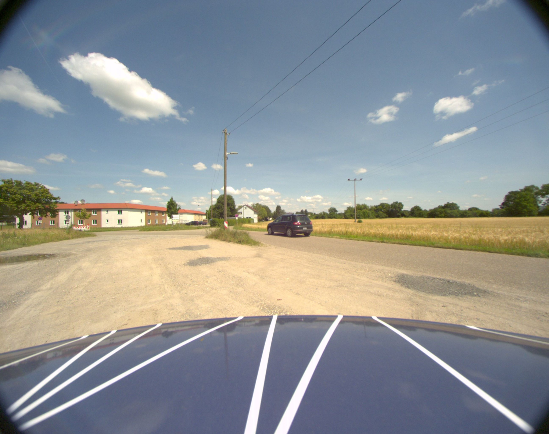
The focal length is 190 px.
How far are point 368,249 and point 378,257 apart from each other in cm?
166

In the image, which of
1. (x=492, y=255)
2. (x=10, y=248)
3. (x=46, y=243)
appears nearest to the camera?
(x=492, y=255)

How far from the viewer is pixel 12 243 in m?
12.9

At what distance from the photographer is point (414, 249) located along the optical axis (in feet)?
27.7

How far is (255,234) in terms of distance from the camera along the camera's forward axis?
17.4 m

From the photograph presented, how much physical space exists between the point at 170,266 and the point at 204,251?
3.13 meters

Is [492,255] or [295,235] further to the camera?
[295,235]

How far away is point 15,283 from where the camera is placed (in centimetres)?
555

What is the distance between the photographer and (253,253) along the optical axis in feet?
29.3

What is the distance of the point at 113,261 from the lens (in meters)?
8.26

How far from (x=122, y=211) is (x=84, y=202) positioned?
11.3 meters

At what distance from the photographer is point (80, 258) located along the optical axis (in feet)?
31.1

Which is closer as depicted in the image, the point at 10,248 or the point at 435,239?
the point at 435,239

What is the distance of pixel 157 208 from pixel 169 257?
2846 inches

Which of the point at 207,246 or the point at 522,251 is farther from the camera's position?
the point at 207,246

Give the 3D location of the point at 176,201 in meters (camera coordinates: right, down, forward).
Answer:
(-20.34, -3.61, 39.47)

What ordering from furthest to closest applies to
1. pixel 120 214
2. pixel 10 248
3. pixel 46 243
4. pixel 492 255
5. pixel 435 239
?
pixel 120 214 > pixel 46 243 > pixel 10 248 > pixel 435 239 > pixel 492 255

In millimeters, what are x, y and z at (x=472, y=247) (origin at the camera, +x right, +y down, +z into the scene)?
(8697, 1233, 8511)

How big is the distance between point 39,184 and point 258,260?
179 feet

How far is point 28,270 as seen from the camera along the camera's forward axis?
7.14 metres

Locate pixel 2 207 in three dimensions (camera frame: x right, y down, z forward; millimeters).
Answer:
(-49564, -2104, 34945)

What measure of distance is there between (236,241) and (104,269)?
6.52m

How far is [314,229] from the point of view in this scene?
12.7 meters
